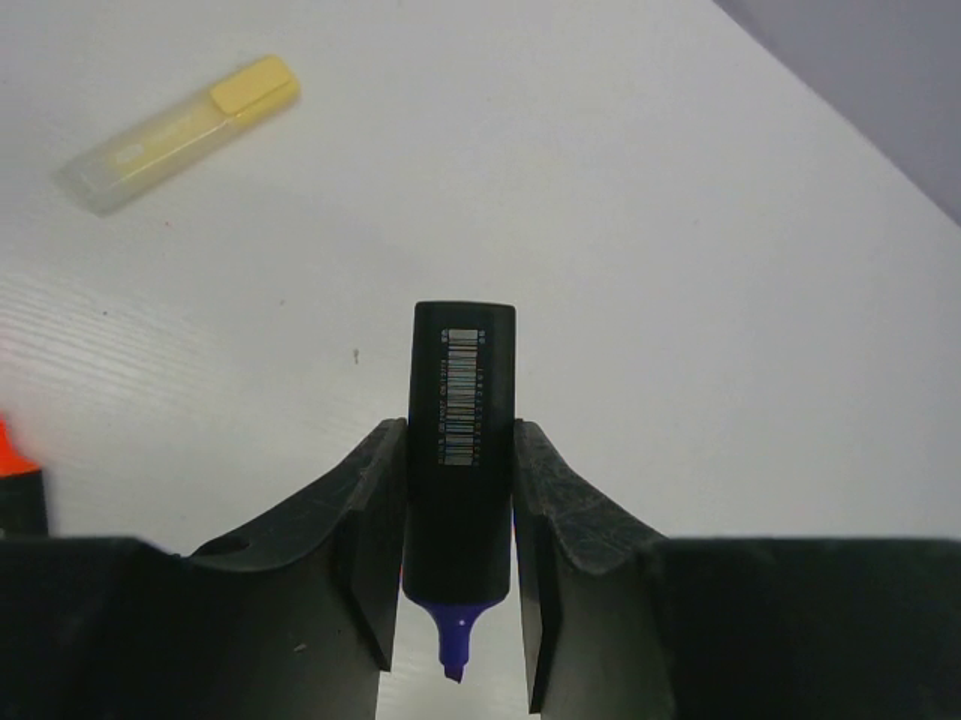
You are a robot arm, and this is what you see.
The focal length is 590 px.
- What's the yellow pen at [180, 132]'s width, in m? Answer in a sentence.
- Side to side, the width of the yellow pen at [180, 132] is about 0.028 m.
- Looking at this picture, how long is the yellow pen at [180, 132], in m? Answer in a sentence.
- A ruler laid along the yellow pen at [180, 132] would read about 0.118 m.
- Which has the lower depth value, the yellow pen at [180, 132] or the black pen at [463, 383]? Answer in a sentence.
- Comparing the yellow pen at [180, 132] and the black pen at [463, 383], the smaller distance from the camera belongs to the black pen.
